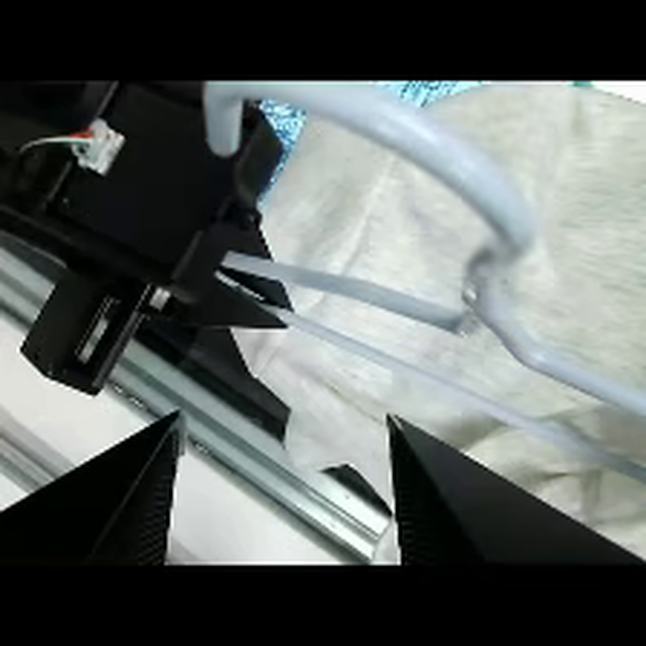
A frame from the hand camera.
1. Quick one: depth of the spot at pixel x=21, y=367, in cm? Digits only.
53.0
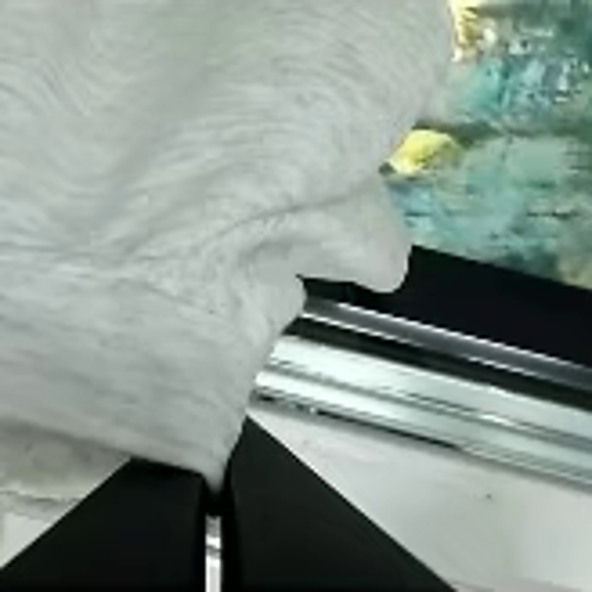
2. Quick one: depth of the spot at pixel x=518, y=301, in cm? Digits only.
44.3
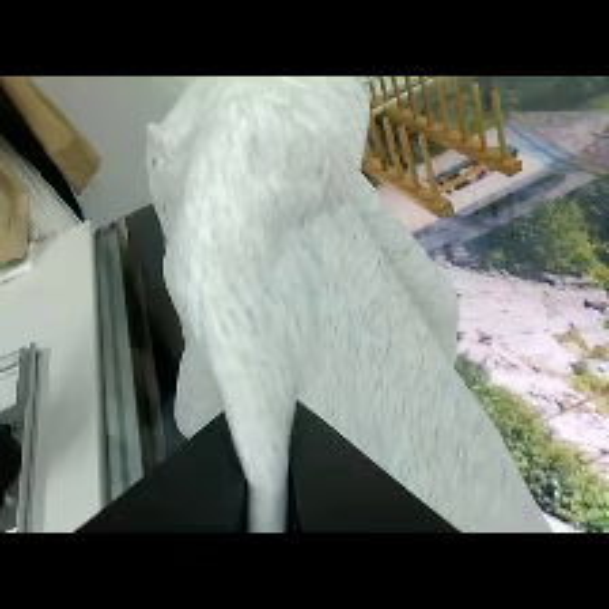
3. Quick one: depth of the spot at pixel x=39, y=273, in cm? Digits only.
110.6
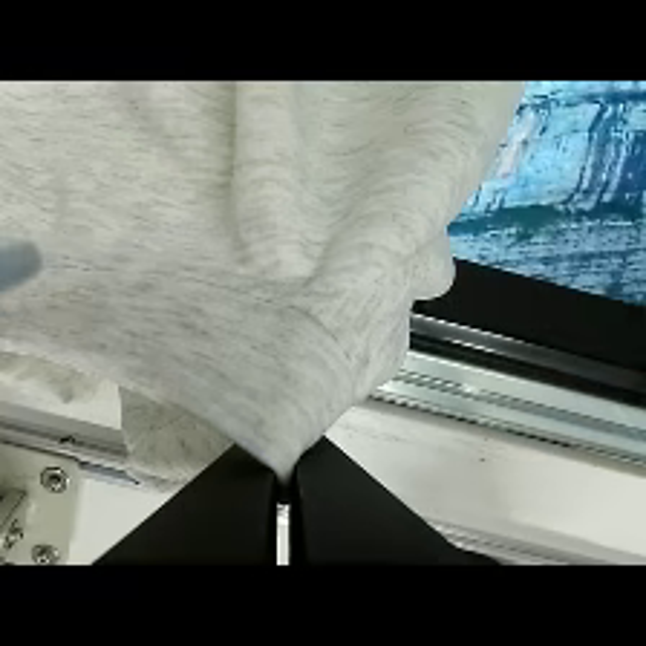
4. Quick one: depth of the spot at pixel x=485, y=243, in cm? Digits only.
39.0
